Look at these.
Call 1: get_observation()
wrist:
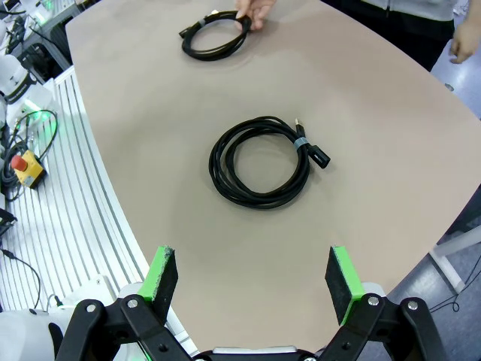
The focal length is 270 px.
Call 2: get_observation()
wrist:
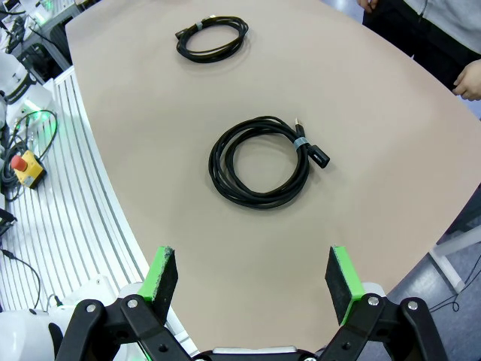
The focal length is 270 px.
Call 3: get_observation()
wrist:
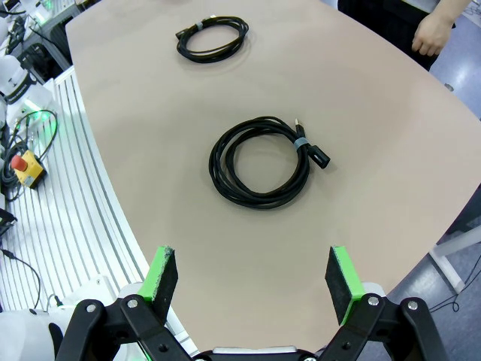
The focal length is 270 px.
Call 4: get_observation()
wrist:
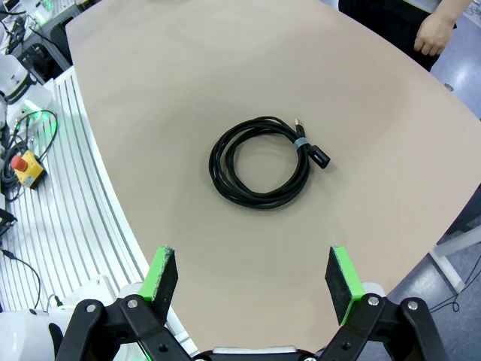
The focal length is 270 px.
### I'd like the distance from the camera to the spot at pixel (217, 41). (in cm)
50.9 cm

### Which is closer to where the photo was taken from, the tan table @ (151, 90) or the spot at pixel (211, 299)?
the spot at pixel (211, 299)

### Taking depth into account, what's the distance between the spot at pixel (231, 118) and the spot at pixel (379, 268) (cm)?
30.6 cm

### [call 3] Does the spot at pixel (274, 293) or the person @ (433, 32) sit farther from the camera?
the person @ (433, 32)

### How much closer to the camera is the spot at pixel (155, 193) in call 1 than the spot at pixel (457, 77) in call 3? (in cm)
106.4 cm

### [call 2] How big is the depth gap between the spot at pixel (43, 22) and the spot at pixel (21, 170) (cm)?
62.1 cm

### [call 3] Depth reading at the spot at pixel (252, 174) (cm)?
37.6 cm

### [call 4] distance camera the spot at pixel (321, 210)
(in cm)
34.1 cm

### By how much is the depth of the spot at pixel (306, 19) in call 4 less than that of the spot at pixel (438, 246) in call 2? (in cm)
48.8 cm

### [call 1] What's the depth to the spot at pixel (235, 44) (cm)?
46.9 cm

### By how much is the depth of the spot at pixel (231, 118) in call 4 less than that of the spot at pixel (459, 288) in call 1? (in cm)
51.4 cm

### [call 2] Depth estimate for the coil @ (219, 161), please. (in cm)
38.6 cm

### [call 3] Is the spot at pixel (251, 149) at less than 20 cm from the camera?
no

